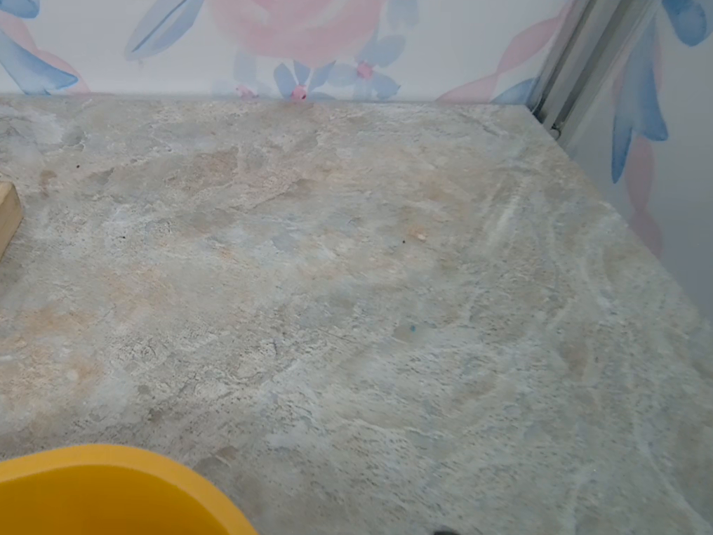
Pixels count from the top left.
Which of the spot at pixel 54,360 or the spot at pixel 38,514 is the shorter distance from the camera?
The spot at pixel 38,514.

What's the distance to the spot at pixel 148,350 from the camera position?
0.207 m.

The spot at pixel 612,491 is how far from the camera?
0.222 m.

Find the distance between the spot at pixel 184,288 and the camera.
0.240 m.

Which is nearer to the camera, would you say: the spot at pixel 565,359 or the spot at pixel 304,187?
The spot at pixel 565,359.

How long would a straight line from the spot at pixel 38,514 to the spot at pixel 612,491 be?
0.215 m.

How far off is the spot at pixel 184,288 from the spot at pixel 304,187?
0.118 m.

